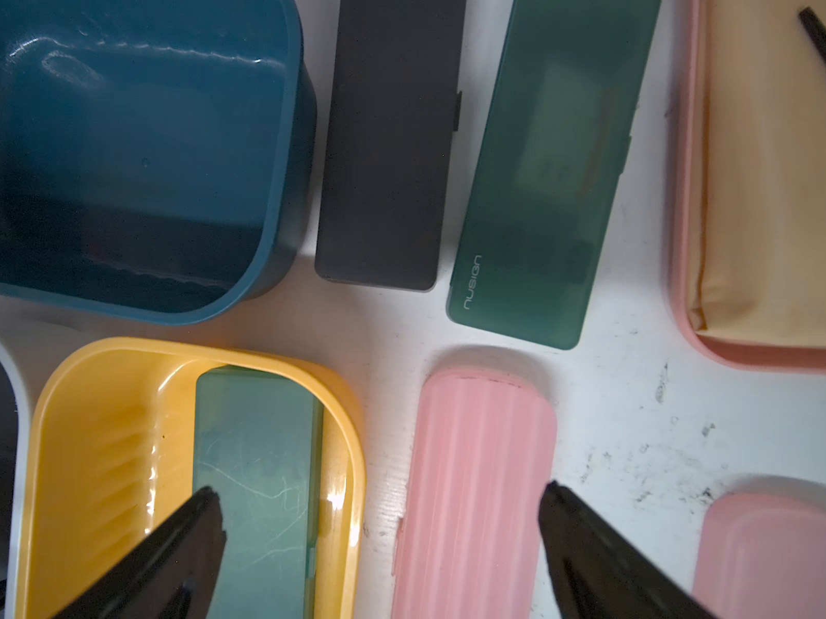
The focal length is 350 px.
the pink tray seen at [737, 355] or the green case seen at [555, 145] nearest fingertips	the green case
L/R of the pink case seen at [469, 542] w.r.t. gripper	right
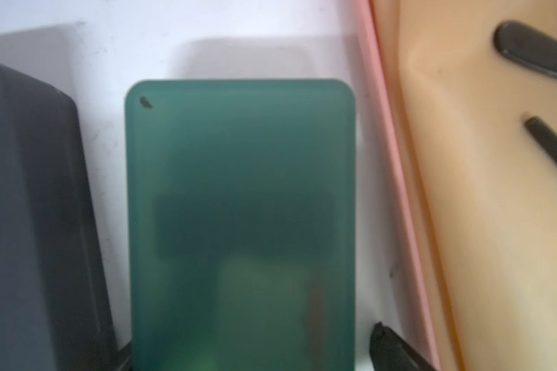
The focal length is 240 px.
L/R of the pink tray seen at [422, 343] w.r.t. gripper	right
